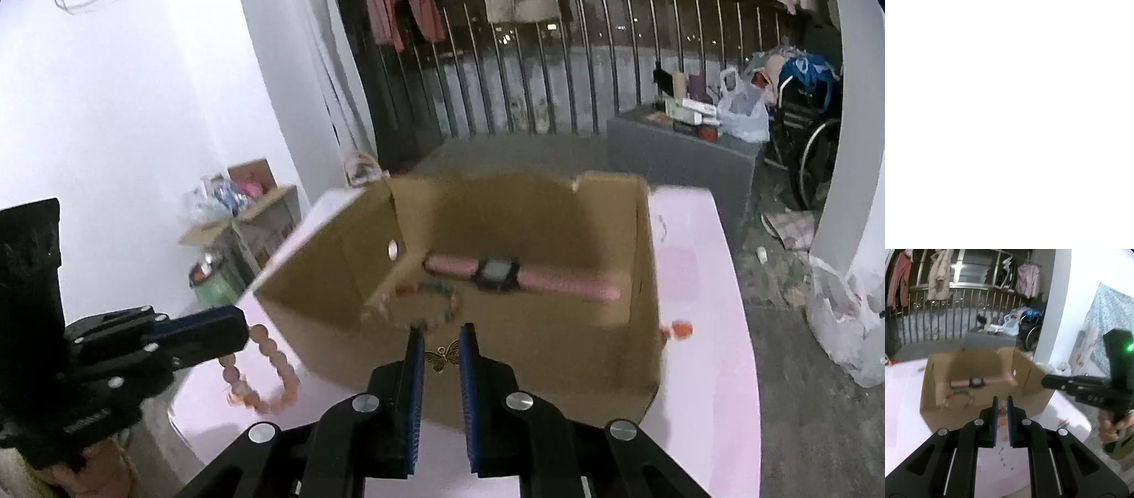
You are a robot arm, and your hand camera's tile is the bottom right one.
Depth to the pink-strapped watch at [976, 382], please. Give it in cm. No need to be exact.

about 35 cm

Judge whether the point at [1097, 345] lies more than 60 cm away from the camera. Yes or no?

yes

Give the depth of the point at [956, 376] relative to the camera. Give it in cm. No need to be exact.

about 35 cm

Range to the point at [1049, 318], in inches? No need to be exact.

about 50 in

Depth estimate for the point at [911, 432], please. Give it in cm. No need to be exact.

about 18 cm

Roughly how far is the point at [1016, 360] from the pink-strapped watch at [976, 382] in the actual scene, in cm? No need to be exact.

about 15 cm

